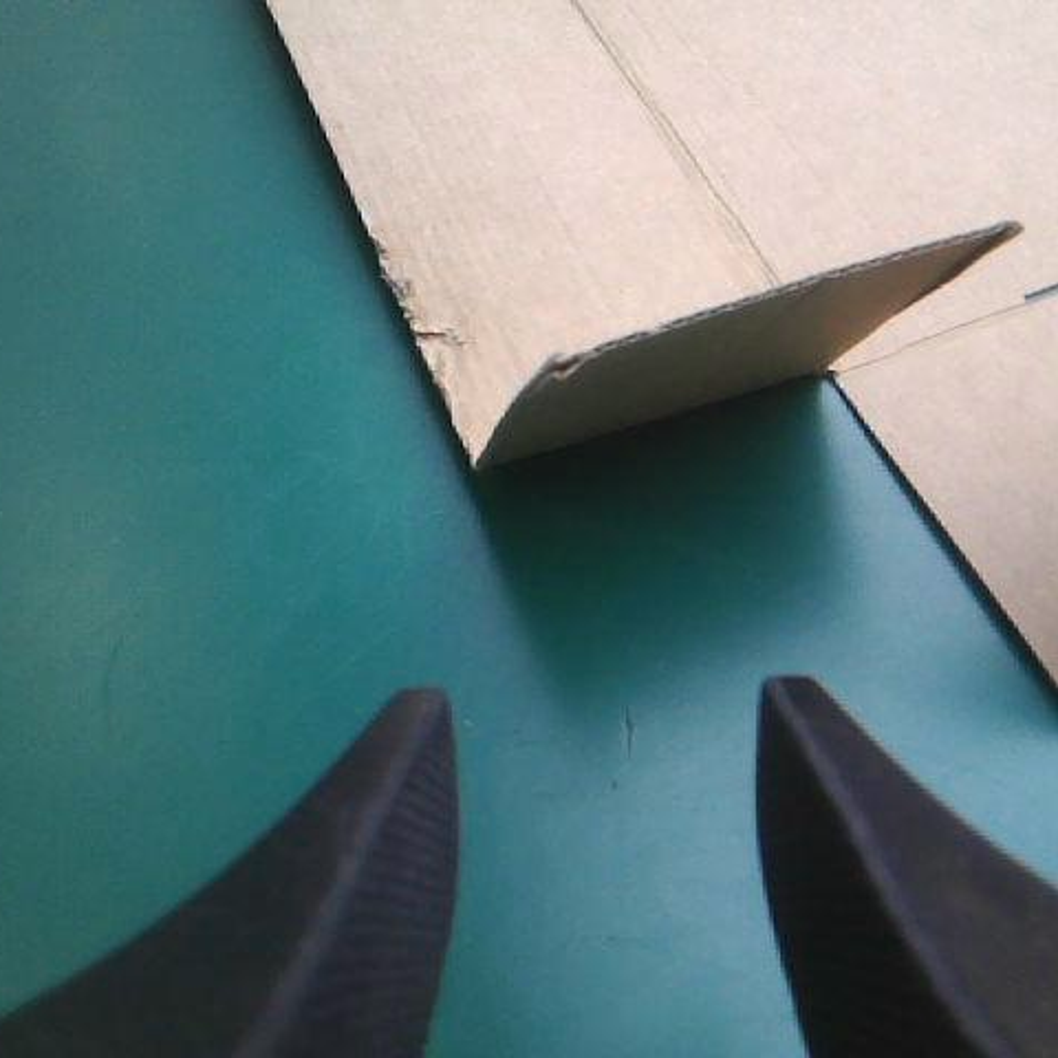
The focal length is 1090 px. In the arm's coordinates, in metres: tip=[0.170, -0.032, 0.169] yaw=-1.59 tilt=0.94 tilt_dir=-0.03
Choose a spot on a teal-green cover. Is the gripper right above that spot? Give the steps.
Teal-green cover: pixel (117, 441)
Going straight down, the gripper lands at: (602, 937)
Error right in the picture ≈ -0.116 m
Error up in the picture ≈ 0.117 m
Picture right, in the arm's axes = (cos(yaw), sin(yaw)) = (cos(-1.59), sin(-1.59)) = (-0.019, -1.000)
Picture up, in the arm's axes = (-sin(yaw), cos(yaw)) = (1.000, -0.019)
Move = error right * picture right + error up * picture up = -0.116 * (-0.019, -1.000) + 0.117 * (1.000, -0.019) = (0.119, 0.114) m
Goal = tip + move = (0.170, -0.032) + (0.119, 0.114) = (0.289, 0.082) m
Distance to move = sqrt(0.119^2 + 0.114^2) = 0.165 m
Lined up (within 0.02 m)? 0.165 >= 0.02, so no
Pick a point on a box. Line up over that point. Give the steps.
Box: pixel (779, 157)
Going straight down, the gripper lands at: (602, 937)
Error right in the picture ≈ 0.057 m
Error up in the picture ≈ 0.213 m
Picture right, in the arm's axes = (cos(yaw), sin(yaw)) = (cos(-1.59), sin(-1.59)) = (-0.019, -1.000)
Picture up, in the arm's axes = (-sin(yaw), cos(yaw)) = (1.000, -0.019)
Move = error right * picture right + error up * picture up = 0.057 * (-0.019, -1.000) + 0.213 * (1.000, -0.019) = (0.212, -0.061) m
Goal = tip + move = (0.170, -0.032) + (0.212, -0.061) = (0.382, -0.093) m
Distance to move = sqrt(0.212^2 + (-0.061)^2) = 0.221 m
Lined up already (within 0.02 m)? 0.221 >= 0.02, so no
